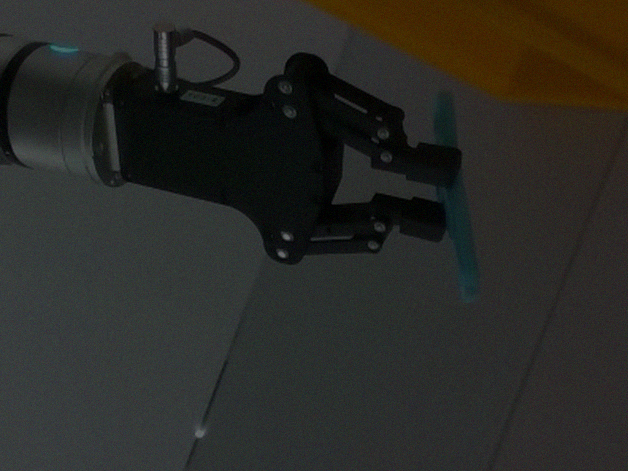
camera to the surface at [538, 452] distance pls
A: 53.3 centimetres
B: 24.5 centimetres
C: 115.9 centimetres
A

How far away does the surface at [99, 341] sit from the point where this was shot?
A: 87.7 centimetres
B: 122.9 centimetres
A

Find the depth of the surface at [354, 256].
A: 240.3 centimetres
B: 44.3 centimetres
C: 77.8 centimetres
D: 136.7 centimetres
C

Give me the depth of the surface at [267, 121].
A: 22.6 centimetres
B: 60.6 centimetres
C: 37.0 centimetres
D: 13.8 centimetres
C

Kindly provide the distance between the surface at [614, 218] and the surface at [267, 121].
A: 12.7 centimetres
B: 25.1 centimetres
B

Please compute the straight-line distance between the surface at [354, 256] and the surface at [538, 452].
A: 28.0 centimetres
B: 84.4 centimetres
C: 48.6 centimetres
A

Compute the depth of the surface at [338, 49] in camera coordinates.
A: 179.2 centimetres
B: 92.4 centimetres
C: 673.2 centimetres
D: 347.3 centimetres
B

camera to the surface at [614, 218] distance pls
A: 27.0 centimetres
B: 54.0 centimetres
B

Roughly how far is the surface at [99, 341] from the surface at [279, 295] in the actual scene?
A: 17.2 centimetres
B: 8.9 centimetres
A

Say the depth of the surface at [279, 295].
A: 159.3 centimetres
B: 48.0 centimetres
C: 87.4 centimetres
C

